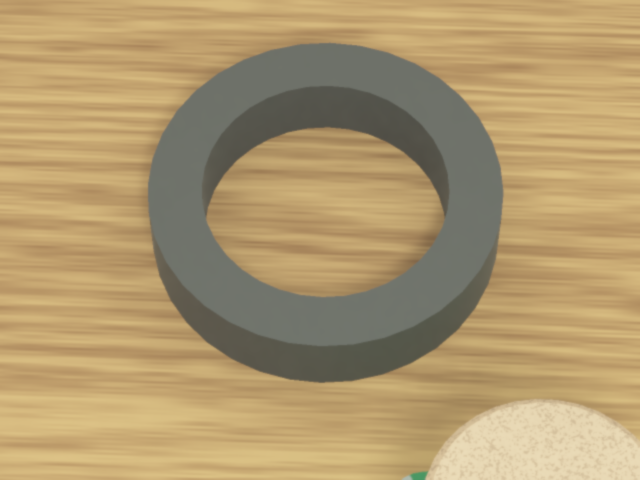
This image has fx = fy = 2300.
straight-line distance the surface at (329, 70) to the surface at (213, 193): 5.4 centimetres.
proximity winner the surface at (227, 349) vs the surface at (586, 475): The surface at (586, 475).
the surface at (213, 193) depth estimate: 73.2 centimetres.
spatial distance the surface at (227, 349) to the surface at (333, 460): 4.8 centimetres.
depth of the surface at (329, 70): 72.7 centimetres.
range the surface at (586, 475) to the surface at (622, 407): 12.1 centimetres.
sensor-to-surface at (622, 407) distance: 69.4 centimetres.
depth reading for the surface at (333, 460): 68.5 centimetres.
